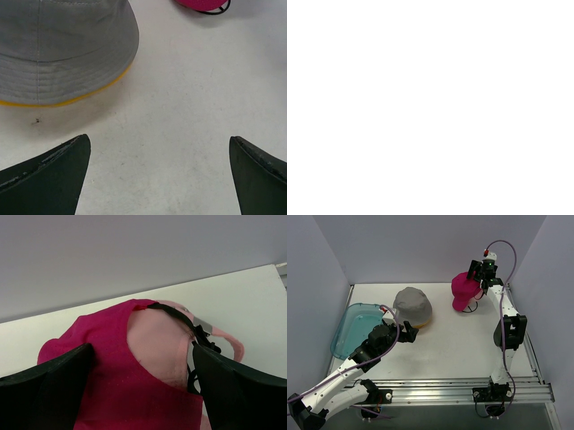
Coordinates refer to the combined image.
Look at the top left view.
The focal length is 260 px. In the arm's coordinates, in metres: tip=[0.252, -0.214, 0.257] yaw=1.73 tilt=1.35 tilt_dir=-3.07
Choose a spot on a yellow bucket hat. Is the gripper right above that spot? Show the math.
Yellow bucket hat: pixel (45, 104)
Where the gripper would land: (102, 194)
Offset right in the image ≈ -0.081 m
Offset up in the image ≈ 0.073 m
Image right, in the arm's axes = (cos(yaw), sin(yaw)) = (cos(1.73), sin(1.73)) = (-0.159, 0.987)
Image up, in the arm's axes = (-sin(yaw), cos(yaw)) = (-0.987, -0.159)
Move = offset right × image right + offset up × image up = -0.081 × (-0.159, 0.987) + 0.073 × (-0.987, -0.159) = (-0.059, -0.092) m
New position = tip + move = (0.252, -0.214) + (-0.059, -0.092) = (0.193, -0.306) m
Length of the move = √((-0.059)² + (-0.092)²) = 0.109 m
Lined up (within 0.02 m)? 0.109 ≥ 0.02, so no
